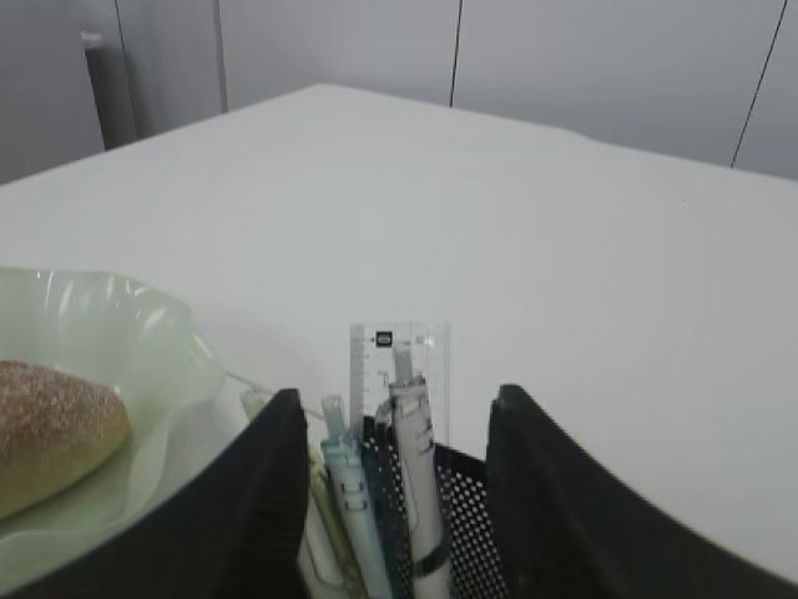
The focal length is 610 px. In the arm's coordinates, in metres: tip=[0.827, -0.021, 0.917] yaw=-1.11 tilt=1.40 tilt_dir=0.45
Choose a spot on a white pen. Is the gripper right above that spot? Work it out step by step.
White pen: pixel (418, 479)
Spot straight below the gripper: (378, 575)
Gap right in the image: about 0.010 m
Gap up in the image: about 0.017 m
Image right, in the arm's axes = (cos(yaw), sin(yaw)) = (cos(-1.11), sin(-1.11)) = (0.445, -0.896)
Image up, in the arm's axes = (-sin(yaw), cos(yaw)) = (0.896, 0.445)
Move = gap right * image right + gap up * image up = 0.010 * (0.445, -0.896) + 0.017 * (0.896, 0.445) = (0.020, -0.001) m
Target = tip + move = (0.827, -0.021) + (0.020, -0.001) = (0.847, -0.022) m
Length of the move = sqrt(0.020^2 + (-0.001)^2) = 0.02002 m
Lined up (within 0.02 m)? 0.02002 >= 0.02, so no
